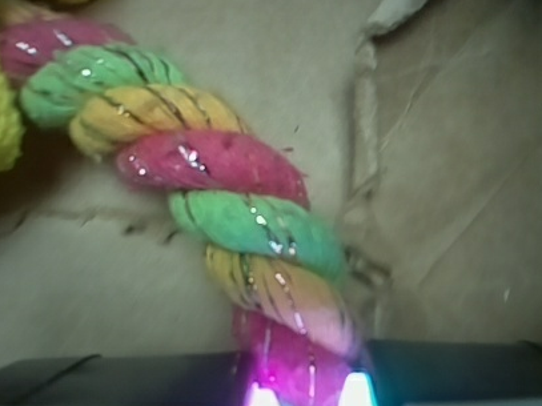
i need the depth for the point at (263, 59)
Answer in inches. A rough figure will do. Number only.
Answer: 4
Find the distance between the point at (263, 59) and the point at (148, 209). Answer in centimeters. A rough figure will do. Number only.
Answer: 4
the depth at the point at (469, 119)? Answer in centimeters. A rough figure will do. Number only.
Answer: 10
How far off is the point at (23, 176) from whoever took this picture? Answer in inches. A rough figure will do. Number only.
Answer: 3
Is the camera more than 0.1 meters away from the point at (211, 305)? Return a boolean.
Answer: false
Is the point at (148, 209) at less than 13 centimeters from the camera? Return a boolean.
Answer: true
